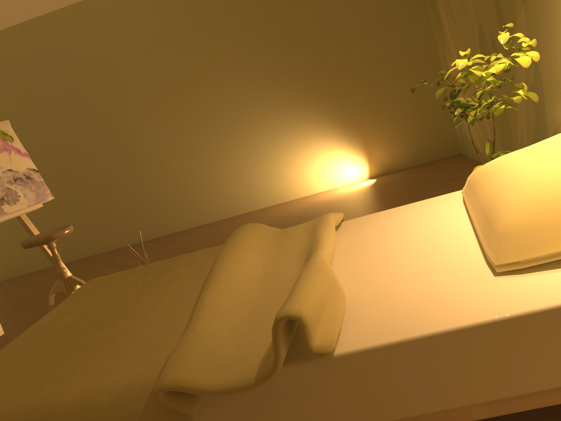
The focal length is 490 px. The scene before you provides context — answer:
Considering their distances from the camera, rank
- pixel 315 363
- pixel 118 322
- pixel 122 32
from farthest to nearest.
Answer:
pixel 122 32, pixel 118 322, pixel 315 363

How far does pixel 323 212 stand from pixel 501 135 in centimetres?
143

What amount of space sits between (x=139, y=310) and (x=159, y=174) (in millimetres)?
3565

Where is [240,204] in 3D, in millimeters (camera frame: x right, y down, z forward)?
(-404, -58, 4936)

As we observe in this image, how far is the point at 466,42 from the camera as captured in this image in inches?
140

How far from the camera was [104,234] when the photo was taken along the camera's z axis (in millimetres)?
5142

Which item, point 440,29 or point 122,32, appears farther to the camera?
point 122,32

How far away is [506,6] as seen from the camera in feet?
8.82

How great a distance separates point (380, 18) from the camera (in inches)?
174

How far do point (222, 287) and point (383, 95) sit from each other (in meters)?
3.66

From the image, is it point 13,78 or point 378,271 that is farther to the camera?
point 13,78

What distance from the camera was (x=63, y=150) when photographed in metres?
4.97

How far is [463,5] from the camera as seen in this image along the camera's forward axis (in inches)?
134

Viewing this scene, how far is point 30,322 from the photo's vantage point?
3382 mm

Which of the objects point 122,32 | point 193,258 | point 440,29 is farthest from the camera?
point 122,32

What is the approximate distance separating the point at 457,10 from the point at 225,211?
2.76m

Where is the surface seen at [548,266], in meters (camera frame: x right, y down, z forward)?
(0.60, 0.13, 1.10)

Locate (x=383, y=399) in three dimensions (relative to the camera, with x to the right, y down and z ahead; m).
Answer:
(0.22, 0.39, 1.01)

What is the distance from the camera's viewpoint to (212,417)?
41.7 inches

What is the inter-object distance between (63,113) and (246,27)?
2034 millimetres

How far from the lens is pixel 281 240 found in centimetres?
185

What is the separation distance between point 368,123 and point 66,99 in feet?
9.82

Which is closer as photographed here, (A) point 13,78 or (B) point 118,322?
(B) point 118,322
